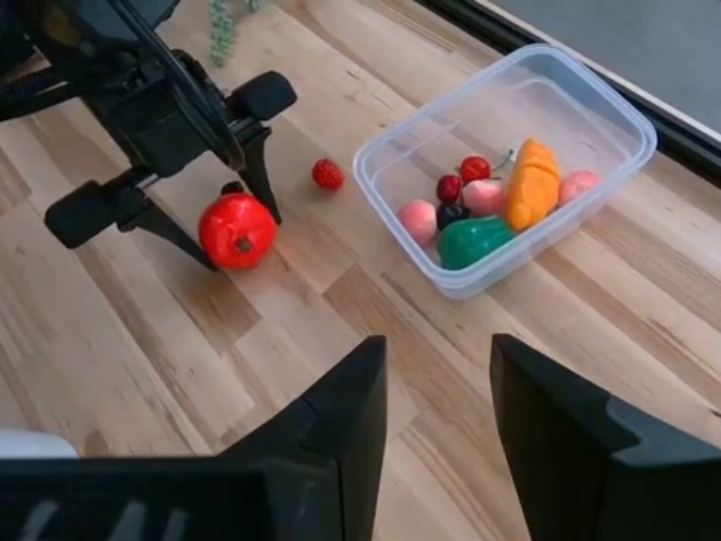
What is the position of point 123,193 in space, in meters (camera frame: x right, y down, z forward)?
(-0.155, -0.051, 0.332)

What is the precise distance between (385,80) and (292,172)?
0.420ft

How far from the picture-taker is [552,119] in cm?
40.5

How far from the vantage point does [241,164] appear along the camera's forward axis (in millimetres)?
352

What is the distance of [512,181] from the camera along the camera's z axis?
352 mm

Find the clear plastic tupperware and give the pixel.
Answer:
(627,134)

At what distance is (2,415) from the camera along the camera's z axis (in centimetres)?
40.4

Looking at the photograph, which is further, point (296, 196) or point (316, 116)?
point (316, 116)

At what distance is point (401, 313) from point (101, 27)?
25.7 cm

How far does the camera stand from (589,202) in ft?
0.936

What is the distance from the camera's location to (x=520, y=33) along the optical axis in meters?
0.437

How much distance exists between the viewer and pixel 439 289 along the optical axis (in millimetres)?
367

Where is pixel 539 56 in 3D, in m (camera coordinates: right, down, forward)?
(0.126, -0.150, 0.330)

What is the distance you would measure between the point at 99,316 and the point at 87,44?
0.225 metres

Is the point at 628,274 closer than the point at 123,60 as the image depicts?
No

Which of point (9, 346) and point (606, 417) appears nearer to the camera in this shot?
point (606, 417)

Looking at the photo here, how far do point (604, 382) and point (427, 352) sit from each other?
123mm

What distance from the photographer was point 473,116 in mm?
425
